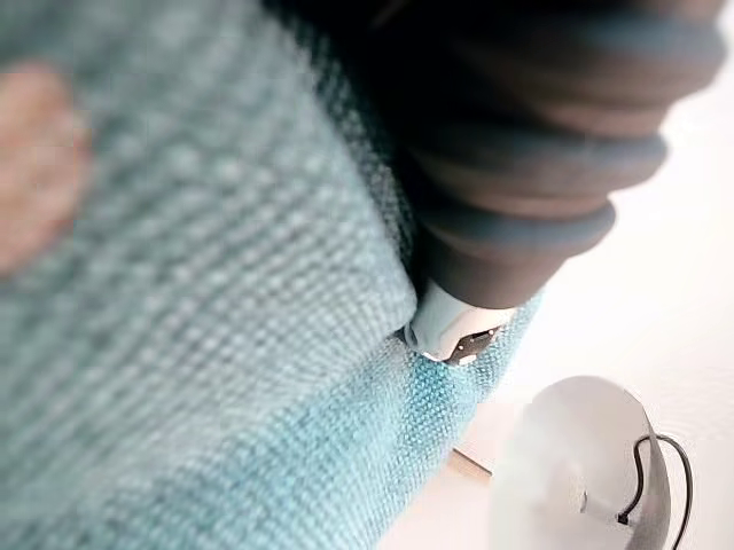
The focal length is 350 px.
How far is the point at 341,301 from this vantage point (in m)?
0.069

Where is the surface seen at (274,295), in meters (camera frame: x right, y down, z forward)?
(-0.017, 0.002, 0.060)

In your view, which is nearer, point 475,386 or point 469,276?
point 469,276

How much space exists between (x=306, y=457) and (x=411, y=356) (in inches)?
1.45

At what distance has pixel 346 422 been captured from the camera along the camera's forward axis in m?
0.083

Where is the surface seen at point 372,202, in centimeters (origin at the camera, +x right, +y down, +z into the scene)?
(-0.1, -1.6, 6.7)

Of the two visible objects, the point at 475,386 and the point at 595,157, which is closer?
the point at 595,157

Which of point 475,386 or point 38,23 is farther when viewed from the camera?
point 475,386

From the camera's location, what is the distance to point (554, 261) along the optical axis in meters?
0.070

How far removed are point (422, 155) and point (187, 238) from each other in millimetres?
42

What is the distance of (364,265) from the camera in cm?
6.8

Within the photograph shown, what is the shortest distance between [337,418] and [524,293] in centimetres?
5.1

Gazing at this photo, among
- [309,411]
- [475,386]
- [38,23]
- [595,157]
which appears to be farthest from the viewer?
[475,386]

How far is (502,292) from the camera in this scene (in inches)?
2.95

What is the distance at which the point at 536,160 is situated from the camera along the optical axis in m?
0.056

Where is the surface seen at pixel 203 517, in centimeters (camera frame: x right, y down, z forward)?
(-3.2, 4.4, 6.5)

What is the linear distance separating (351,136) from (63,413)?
2.42 inches

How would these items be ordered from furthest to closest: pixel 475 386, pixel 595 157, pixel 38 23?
1. pixel 475 386
2. pixel 595 157
3. pixel 38 23

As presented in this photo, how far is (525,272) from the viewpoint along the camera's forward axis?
0.235 ft

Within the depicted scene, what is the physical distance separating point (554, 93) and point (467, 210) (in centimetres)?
2.2

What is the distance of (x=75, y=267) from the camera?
0.045 metres

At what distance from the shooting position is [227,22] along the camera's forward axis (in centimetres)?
4.5
